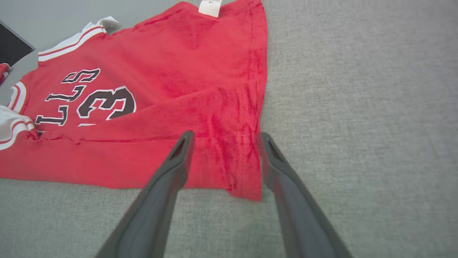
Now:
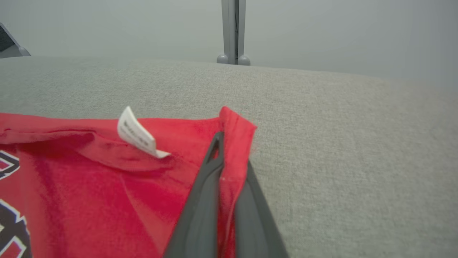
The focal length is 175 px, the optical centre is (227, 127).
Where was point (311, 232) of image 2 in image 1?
[301, 37]
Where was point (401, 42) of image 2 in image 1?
out of view
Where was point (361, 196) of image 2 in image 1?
[336, 14]
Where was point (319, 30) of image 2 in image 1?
out of view
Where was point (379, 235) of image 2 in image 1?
[349, 27]
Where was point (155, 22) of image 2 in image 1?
out of view
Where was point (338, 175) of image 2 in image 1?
[319, 9]
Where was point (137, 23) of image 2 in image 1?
out of view
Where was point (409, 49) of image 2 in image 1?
out of view
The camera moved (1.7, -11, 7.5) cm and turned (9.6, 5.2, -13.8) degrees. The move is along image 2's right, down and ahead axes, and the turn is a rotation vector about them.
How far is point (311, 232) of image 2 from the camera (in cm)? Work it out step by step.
In image 1: (301, 37)
Lens distortion: small
Corrected for the turn = (301, 37) rotated by (-9.6, -5.2, 13.8) degrees = (293, 90)
Shift in y = 90 - 232 = -142 px
Pixels from centre = 90 - 127 = -37 px
Depth = (focal length · move down - pixels from centre · move ahead) / shift = (175 · (-11) - (-37) · 7.5) / (-142) = (-1925 - (-277.5)) / (-142) = -1647.5 / (-142) = 11.6 cm
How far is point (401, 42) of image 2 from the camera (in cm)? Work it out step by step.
In image 1: out of view, so can't triangulate
Estimated depth ≈ 41.5 cm
